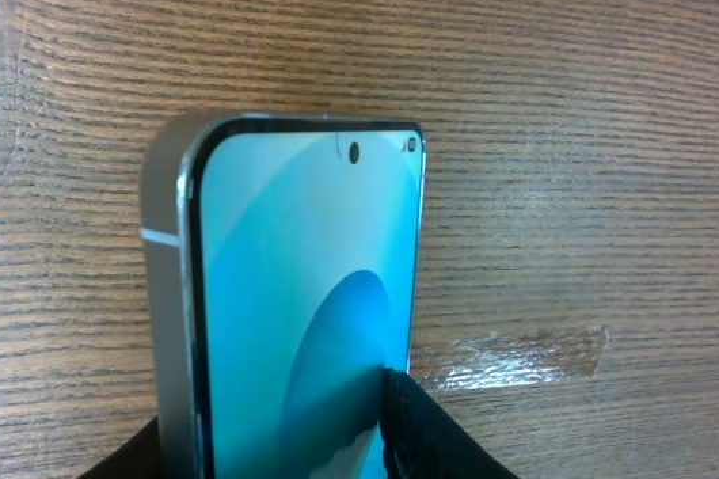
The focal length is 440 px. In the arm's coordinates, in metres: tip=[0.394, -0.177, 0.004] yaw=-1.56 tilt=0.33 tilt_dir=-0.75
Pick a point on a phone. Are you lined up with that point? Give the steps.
Phone: pixel (282, 194)
Going straight down, the gripper lands at: (309, 391)
Offset right in the picture ≈ -0.011 m
Offset up in the picture ≈ 0.046 m
Picture right, in the arm's axes = (cos(yaw), sin(yaw)) = (cos(-1.56), sin(-1.56)) = (0.011, -1.000)
Picture up, in the arm's axes = (-sin(yaw), cos(yaw)) = (1.000, 0.011)
Move = offset right × picture right + offset up × picture up = -0.011 × (0.011, -1.000) + 0.046 × (1.000, 0.011) = (0.046, 0.012) m
Target = tip + move = (0.394, -0.177) + (0.046, 0.012) = (0.440, -0.165) m
Distance to move = √(0.046² + 0.012²) = 0.048 m
Lined up (within 0.02 m)? 0.048 ≥ 0.02, so no
